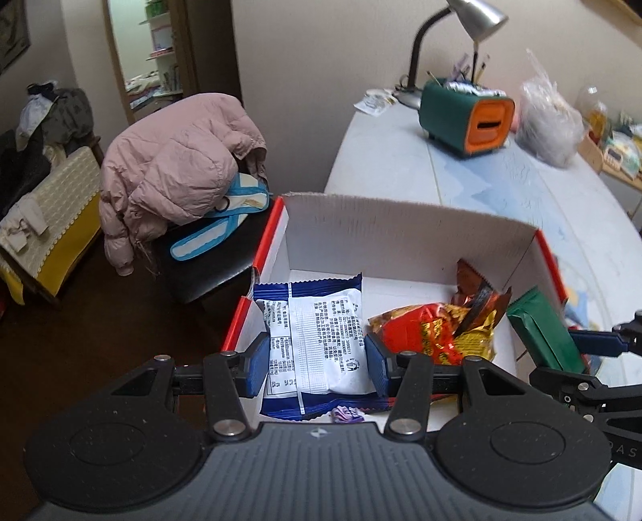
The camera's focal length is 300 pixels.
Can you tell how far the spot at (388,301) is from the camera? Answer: Roughly 0.330 meters
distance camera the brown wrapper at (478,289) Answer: Roughly 0.272 meters
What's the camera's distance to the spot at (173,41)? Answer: Roughly 1.760 meters
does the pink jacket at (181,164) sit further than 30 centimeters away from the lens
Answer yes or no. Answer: Yes
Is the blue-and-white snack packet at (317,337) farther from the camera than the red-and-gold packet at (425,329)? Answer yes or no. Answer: No
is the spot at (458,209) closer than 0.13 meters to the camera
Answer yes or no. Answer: No
